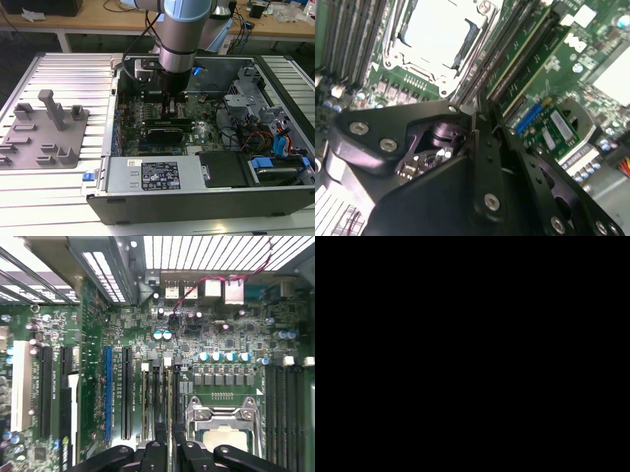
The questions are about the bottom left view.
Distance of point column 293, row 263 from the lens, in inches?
6.0 inches from the camera.
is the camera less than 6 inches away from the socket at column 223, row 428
no
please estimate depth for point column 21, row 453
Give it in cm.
The camera is 19.3 centimeters from point column 21, row 453.
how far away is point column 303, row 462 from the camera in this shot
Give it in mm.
Roughly 192 millimeters.
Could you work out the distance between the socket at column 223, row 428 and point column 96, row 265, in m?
Estimated: 0.176 meters.
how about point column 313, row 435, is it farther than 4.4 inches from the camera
yes
